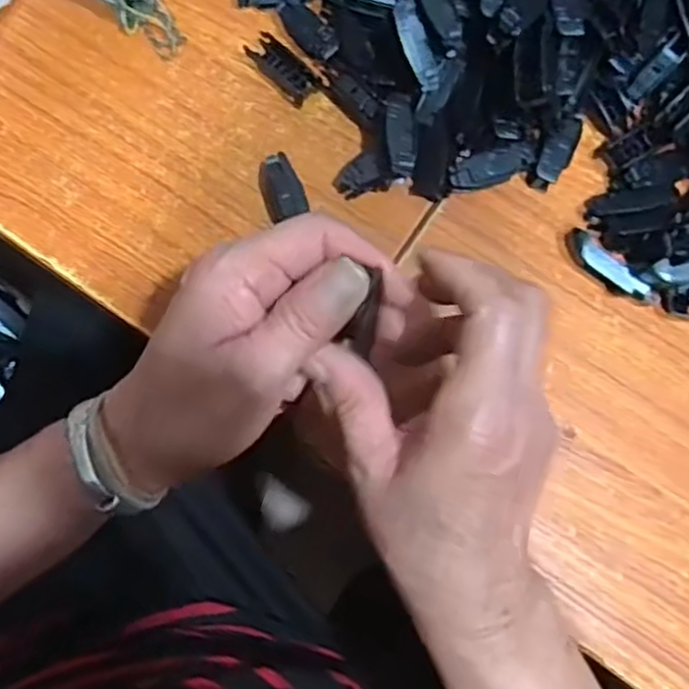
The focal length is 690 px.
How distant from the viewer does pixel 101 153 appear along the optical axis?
1.249 feet

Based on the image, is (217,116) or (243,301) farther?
(217,116)

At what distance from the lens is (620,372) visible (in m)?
0.382

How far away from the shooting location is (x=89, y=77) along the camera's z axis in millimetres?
392

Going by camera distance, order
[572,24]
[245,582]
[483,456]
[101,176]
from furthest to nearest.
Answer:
[245,582], [101,176], [572,24], [483,456]

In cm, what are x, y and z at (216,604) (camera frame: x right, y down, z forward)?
(-8.0, 15.8, 43.6)

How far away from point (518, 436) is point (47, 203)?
10.88 inches

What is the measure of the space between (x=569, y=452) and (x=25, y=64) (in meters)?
0.377

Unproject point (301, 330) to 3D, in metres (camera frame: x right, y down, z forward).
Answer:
(-0.016, -0.006, 0.253)

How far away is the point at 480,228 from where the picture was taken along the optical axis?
0.387 meters

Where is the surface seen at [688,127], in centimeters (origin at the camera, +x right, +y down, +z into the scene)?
(19.0, -12.2, 39.2)

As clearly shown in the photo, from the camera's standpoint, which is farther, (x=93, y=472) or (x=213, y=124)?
(x=213, y=124)

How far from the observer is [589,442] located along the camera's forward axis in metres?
0.372

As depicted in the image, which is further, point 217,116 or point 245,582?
point 245,582

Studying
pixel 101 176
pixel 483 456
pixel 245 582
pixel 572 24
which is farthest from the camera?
pixel 245 582

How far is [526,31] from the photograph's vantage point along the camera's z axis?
1.130 feet

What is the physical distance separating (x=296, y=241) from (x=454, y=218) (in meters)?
0.153

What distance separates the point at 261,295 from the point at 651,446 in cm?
23.1

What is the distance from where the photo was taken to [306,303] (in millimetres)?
254

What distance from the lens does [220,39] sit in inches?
15.78

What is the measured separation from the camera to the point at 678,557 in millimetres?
363

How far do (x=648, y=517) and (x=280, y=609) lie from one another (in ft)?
0.757

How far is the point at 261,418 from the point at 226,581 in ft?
0.765
